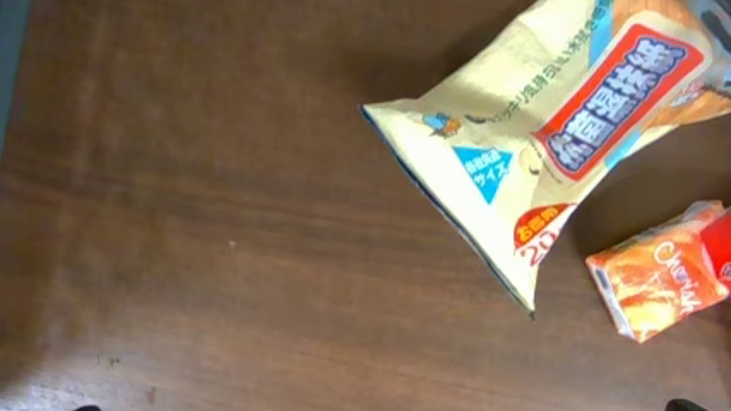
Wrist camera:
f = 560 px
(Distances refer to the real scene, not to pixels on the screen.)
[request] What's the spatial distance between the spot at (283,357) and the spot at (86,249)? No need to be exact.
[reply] 14 centimeters
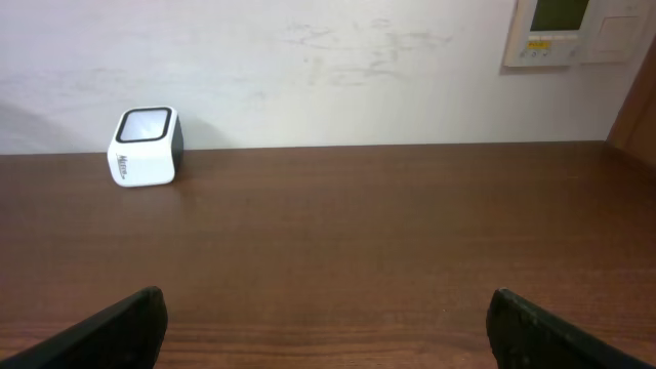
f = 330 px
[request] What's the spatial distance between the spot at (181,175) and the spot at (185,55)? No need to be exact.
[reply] 20 centimeters
